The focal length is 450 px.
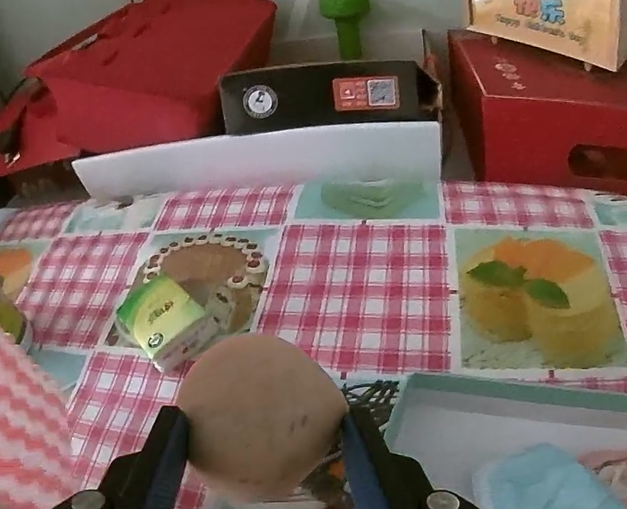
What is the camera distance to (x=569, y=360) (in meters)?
0.22

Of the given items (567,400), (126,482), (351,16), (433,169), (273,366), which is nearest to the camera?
(126,482)

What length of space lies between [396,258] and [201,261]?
0.475 feet

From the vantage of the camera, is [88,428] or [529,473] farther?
[88,428]

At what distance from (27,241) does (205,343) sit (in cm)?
27.8

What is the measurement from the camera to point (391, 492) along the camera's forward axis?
7.9 cm

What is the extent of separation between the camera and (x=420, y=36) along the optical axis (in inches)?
22.66

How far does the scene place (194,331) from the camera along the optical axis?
0.859 ft

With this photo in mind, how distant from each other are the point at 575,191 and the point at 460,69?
0.22m

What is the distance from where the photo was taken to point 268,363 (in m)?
0.12

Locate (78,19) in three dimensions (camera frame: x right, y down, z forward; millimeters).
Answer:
(-383, -419, 610)

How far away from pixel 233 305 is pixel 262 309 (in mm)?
21

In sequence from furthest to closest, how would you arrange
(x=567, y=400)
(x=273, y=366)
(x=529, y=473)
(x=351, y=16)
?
(x=351, y=16), (x=567, y=400), (x=529, y=473), (x=273, y=366)

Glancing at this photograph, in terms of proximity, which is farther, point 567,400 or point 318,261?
point 318,261

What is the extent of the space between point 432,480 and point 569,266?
0.17 metres

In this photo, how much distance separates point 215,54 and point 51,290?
296 mm

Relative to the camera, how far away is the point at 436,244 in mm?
303

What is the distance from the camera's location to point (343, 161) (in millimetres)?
396

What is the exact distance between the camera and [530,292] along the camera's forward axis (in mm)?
261

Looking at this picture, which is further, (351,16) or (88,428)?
(351,16)

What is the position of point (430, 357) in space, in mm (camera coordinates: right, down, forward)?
(68, 57, 243)

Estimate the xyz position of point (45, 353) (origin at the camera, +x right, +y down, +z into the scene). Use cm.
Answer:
(-20.8, 7.4, 29.5)

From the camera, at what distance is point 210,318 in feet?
0.88
